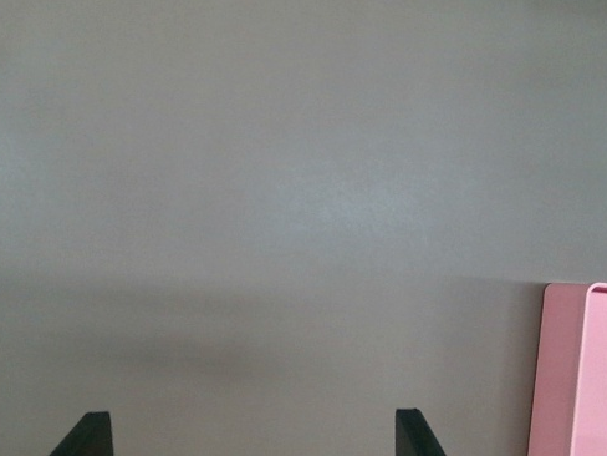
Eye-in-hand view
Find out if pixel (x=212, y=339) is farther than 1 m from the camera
no

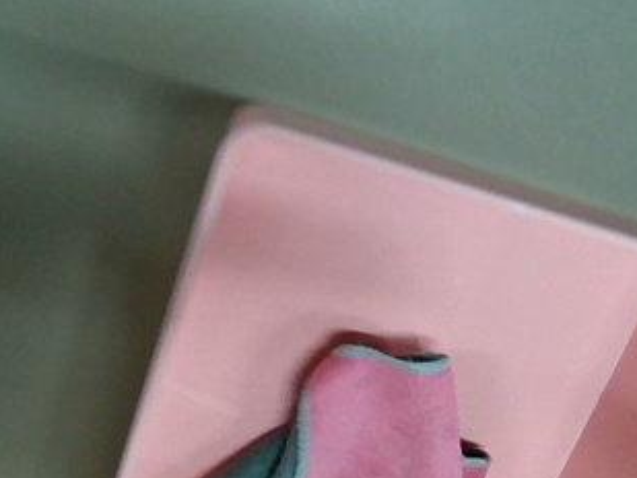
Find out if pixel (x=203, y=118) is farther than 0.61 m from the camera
no

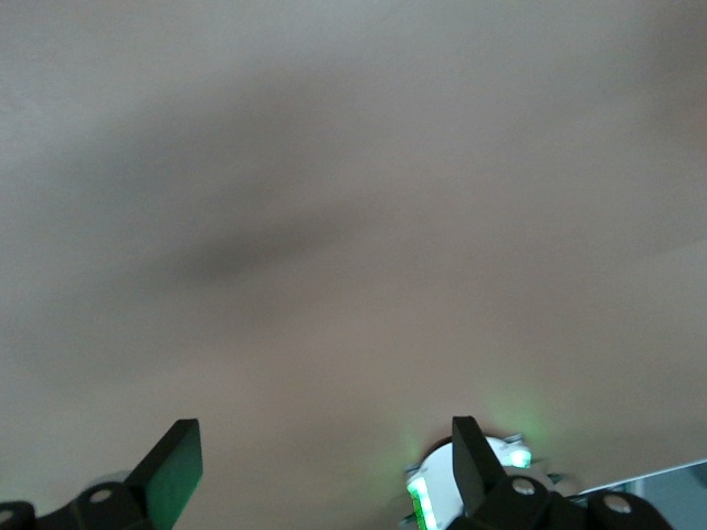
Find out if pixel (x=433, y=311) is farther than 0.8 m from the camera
no

